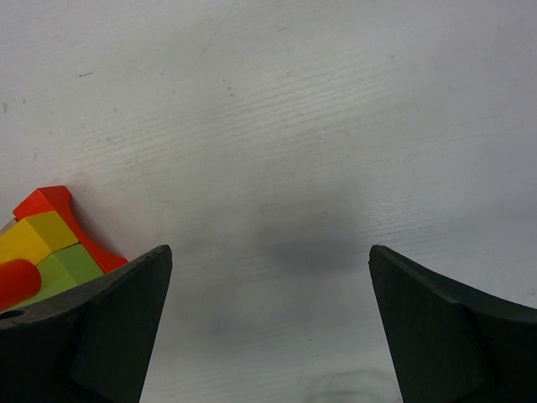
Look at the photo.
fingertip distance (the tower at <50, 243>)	0.129 metres
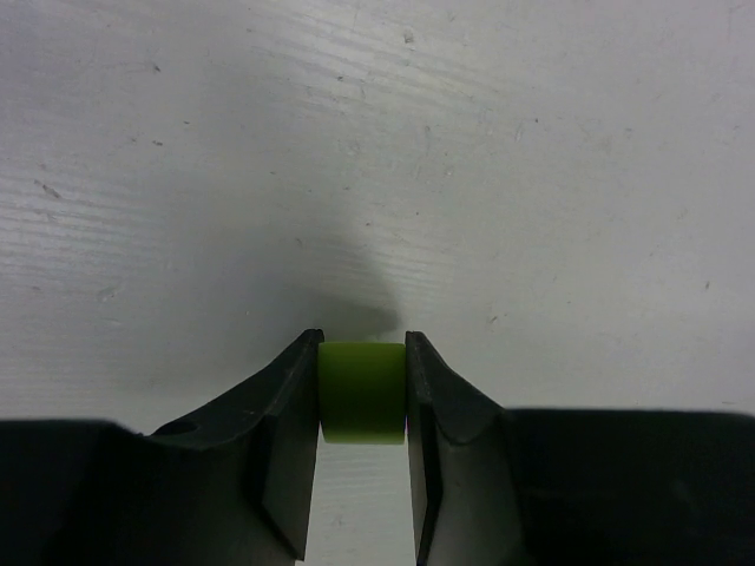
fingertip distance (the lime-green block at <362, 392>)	0.022 metres
